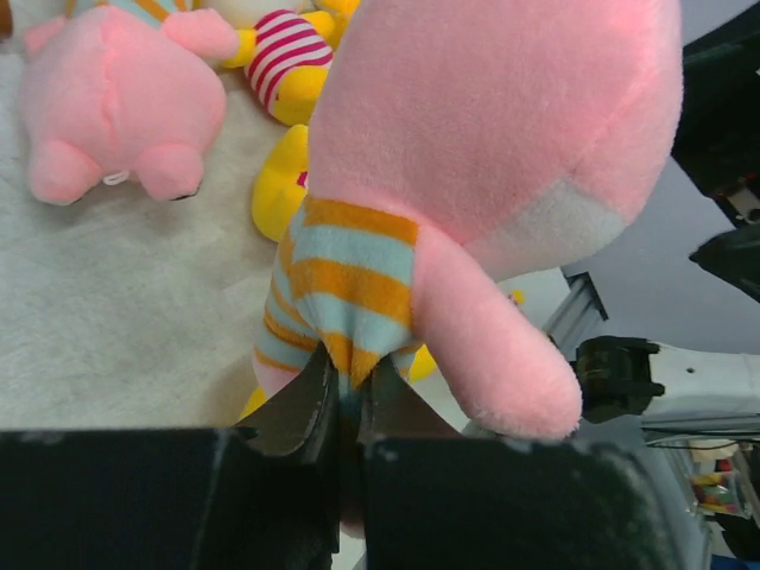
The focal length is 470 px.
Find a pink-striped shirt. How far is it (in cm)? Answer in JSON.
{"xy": [289, 44], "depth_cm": 38.5}
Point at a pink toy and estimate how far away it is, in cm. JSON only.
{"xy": [500, 135], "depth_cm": 10.0}
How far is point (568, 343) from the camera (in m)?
0.710
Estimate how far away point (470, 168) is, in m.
0.105
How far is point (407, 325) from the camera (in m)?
0.113
